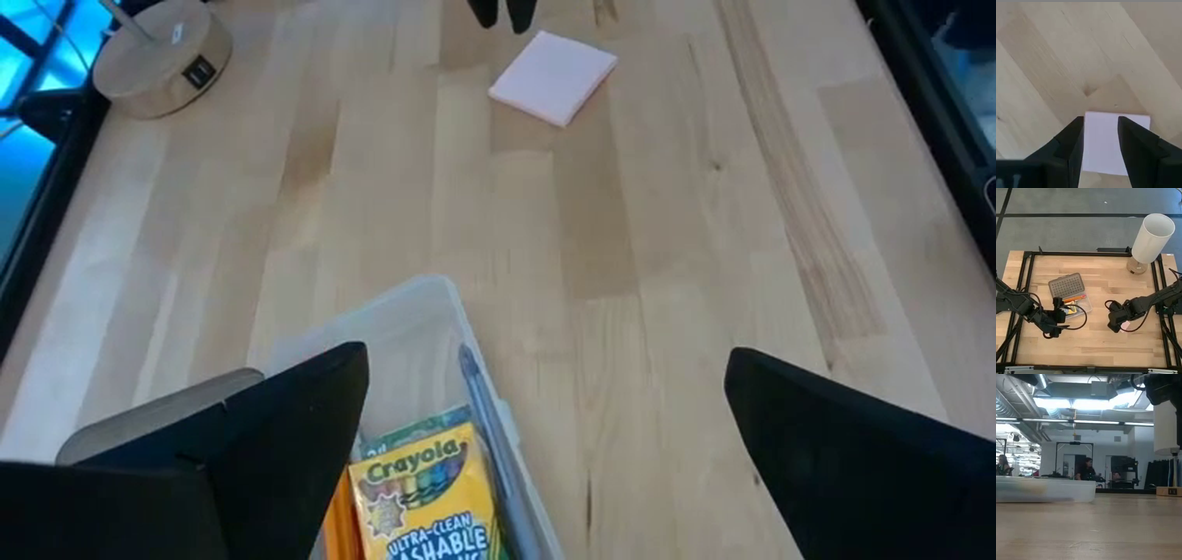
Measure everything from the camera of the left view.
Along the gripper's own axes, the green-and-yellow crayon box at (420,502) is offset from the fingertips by 53 mm left, 140 mm down and 111 mm forward.
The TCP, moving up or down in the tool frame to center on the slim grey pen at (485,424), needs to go 125 mm down.
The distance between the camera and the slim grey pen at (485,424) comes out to 300 mm.
